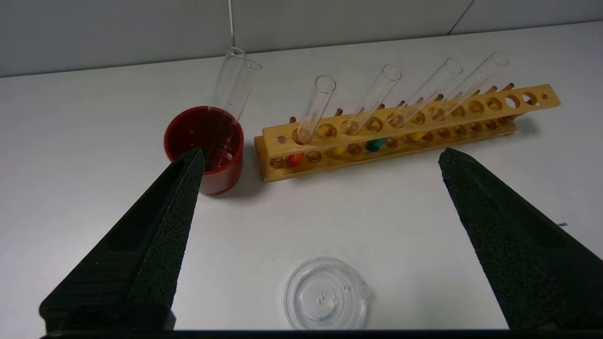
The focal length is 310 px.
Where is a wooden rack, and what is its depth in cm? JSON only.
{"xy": [474, 118], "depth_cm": 39.5}
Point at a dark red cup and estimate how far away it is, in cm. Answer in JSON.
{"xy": [201, 127], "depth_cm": 35.2}
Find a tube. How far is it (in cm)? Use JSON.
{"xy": [390, 74], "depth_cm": 27.2}
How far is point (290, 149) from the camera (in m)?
0.332
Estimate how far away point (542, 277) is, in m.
0.069
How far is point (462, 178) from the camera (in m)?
0.106
